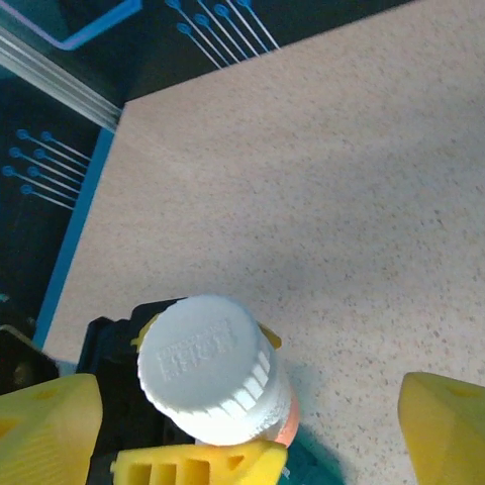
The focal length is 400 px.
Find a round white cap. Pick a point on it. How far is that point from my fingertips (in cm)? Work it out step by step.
Where the fingertips would meet: at (248, 393), depth: about 9.3 cm
Round white cap: at (204, 358), depth: about 12.2 cm
Ahead = object depth - fingertip depth = 12.2 - 9.3 = 2.9 cm
Right of the fingertips: about -1.3 cm
Down from the fingertips: about 0.0 cm
Total distance = sqrt(ahead^2 + right^2 + down^2) = sqrt(2.9^2 + (-1.3)^2 + 0.0^2) = 3.2 cm
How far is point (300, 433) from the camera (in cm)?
35.4
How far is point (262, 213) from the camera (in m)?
0.469
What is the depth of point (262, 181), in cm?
48.7
